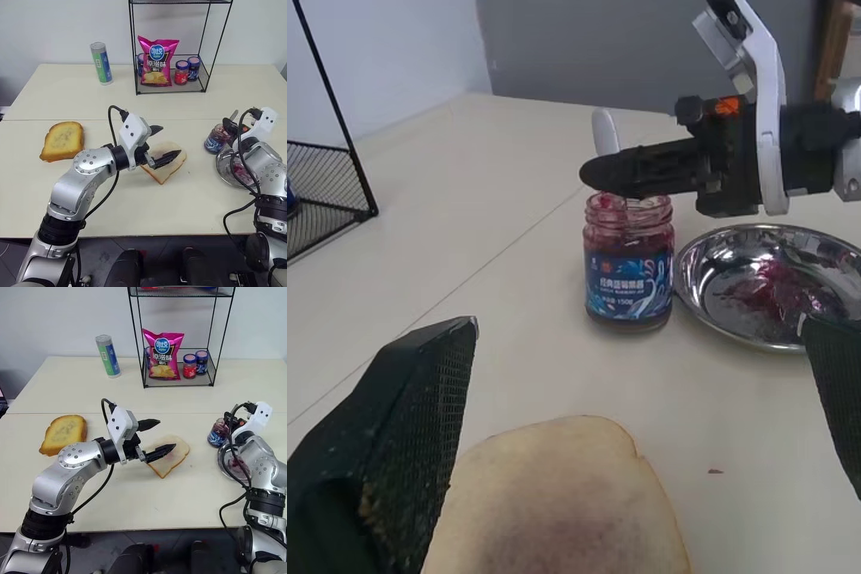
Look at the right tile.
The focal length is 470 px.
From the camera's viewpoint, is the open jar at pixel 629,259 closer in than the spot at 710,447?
No

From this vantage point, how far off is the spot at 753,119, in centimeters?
About 22.8cm

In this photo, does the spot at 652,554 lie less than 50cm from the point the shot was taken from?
Yes

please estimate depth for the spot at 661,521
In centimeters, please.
About 19.7cm

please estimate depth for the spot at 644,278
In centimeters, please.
About 28.2cm

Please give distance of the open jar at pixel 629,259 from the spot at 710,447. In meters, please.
About 0.112m

